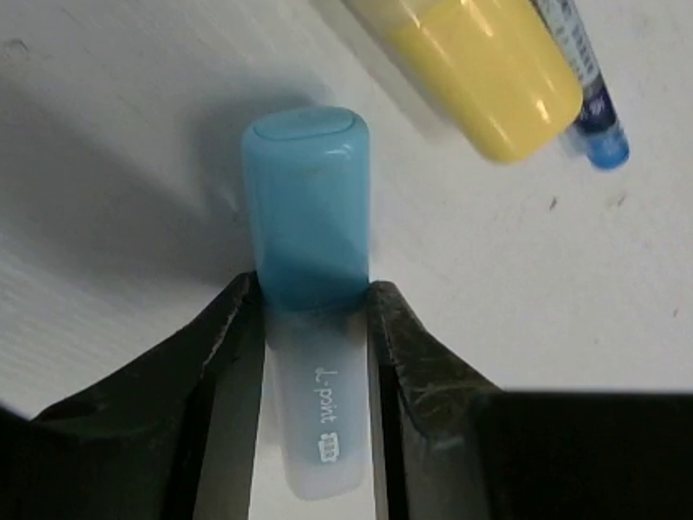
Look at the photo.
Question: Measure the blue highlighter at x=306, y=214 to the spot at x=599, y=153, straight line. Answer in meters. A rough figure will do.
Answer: Roughly 0.07 m in a straight line.

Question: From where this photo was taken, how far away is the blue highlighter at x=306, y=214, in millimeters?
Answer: I'd estimate 121 mm.

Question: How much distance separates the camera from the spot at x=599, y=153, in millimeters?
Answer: Close to 148 mm.

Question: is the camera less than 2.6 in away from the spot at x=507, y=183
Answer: No.

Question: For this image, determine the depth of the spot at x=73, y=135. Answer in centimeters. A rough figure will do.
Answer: 12 cm from the camera.

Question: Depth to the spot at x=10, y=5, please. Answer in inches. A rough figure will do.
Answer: I'd say 4 in.

